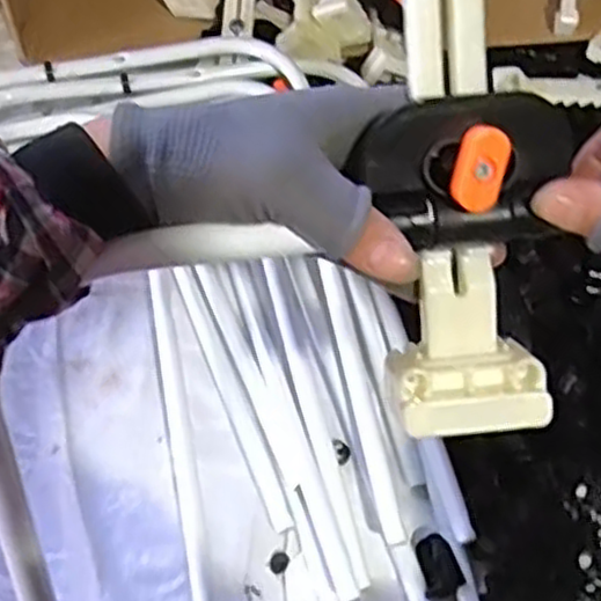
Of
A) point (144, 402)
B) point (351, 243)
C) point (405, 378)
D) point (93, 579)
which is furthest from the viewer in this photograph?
point (144, 402)

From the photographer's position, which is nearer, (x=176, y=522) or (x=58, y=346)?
(x=176, y=522)

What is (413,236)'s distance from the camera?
31.8 cm

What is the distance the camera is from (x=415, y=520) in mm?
649

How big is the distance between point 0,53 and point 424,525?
71.1 cm

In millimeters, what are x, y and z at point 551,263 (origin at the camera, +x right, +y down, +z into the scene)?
(207, -31, 690)

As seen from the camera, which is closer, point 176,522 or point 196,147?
point 196,147

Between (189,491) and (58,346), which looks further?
(58,346)

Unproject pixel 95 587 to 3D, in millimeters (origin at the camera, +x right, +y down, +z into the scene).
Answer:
(-149, 209, 632)

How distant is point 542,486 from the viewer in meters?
0.639

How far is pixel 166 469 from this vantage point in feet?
2.246

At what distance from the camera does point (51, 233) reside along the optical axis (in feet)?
0.912

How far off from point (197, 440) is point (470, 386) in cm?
36.6

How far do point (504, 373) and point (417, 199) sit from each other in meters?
0.084

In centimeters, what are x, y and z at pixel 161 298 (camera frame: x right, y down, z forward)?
(-11.4, -0.2, 69.7)

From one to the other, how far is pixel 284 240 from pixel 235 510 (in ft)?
1.246

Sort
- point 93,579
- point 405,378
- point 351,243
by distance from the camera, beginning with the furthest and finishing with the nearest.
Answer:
point 93,579 > point 405,378 > point 351,243

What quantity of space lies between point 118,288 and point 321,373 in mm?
209

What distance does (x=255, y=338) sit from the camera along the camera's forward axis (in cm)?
69.7

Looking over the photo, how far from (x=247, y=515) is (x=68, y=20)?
717 mm

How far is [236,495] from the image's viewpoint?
0.656 metres

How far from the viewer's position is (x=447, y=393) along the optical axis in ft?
1.119

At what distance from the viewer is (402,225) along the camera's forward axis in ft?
1.037
